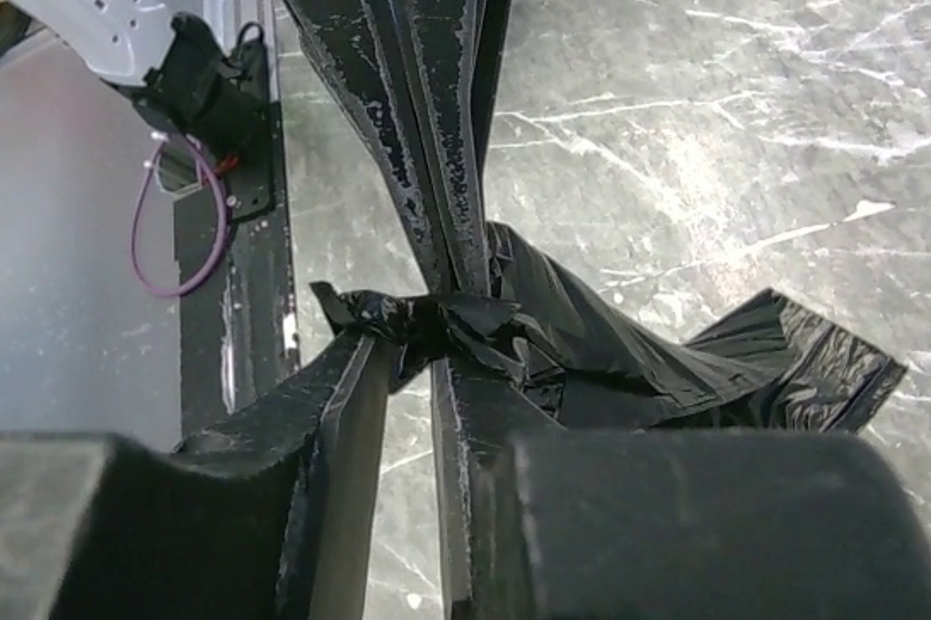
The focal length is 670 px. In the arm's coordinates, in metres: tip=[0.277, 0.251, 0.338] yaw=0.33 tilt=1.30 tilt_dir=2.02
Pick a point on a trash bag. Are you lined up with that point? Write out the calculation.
Trash bag: at (773, 365)
Going straight down, the gripper lands at: (408, 321)
Gap right in the image ≈ 0.096 m
Gap up in the image ≈ 0.048 m (as if seen from straight overhead; perspective puts the point's pixel below the landing spot)
Image right, in the arm's axes = (cos(yaw), sin(yaw)) = (cos(0.33), sin(0.33)) = (0.946, 0.324)
Image up, in the arm's axes = (-sin(yaw), cos(yaw)) = (-0.324, 0.946)
Move = gap right × image right + gap up × image up = 0.096 × (0.946, 0.324) + 0.048 × (-0.324, 0.946) = (0.075, 0.077) m
Goal = tip + move = (0.277, 0.251) + (0.075, 0.077) = (0.352, 0.328) m
Distance to move = √(0.075² + 0.077²) = 0.107 m
Lined up (within 0.02 m)? 0.107 ≥ 0.02, so no
